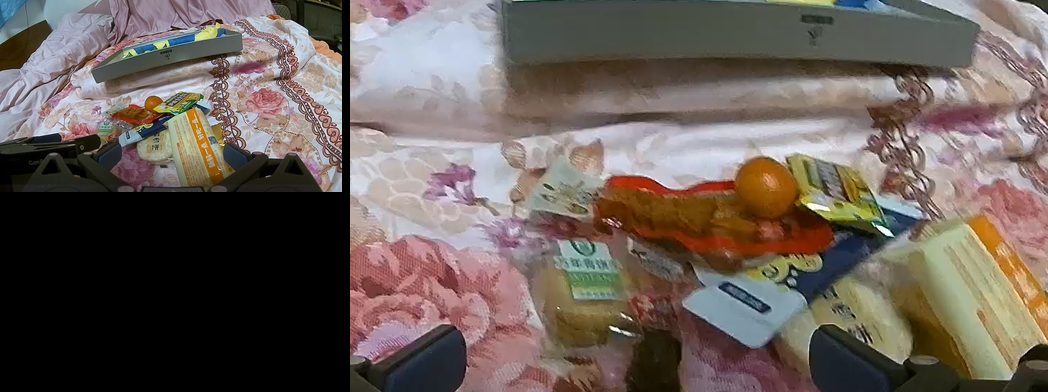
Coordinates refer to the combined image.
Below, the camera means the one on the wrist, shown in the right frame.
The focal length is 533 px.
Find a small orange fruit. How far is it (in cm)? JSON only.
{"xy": [765, 187], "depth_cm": 28.3}
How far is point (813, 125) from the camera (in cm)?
38.4
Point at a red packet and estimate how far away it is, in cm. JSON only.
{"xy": [703, 219], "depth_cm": 28.3}
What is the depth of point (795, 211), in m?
0.283
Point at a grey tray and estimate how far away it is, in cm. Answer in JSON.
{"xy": [739, 36], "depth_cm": 29.4}
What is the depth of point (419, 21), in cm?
36.1
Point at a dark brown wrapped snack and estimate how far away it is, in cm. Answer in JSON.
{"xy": [655, 391], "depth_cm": 19.9}
